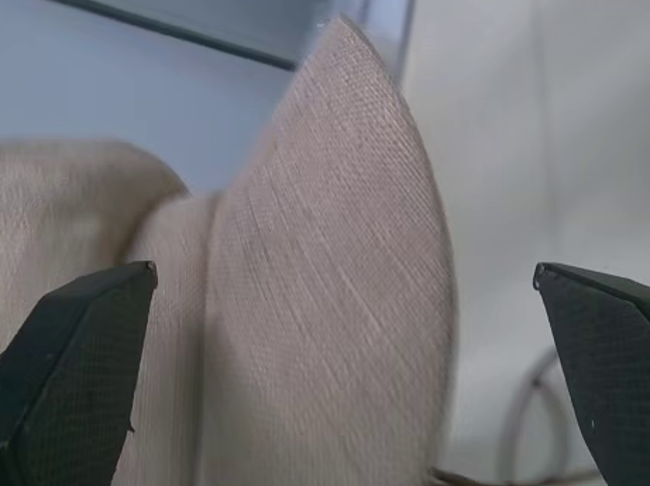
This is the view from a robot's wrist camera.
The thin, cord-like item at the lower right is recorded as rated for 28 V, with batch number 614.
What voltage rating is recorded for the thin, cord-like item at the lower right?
The recorded voltage rating is 28 V.
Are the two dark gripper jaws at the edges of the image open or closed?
Open
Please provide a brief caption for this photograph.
Close view of beige ribbed fabric
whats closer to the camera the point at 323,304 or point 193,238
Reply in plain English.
When the point at 323,304 and point 193,238 are compared by distance to the camera, the closer is the point at 323,304.
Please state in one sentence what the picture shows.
The picture shows a beige, finely ribbed fabric item rising to a rounded point beside a pale surface, with a blue-grey area behind it.
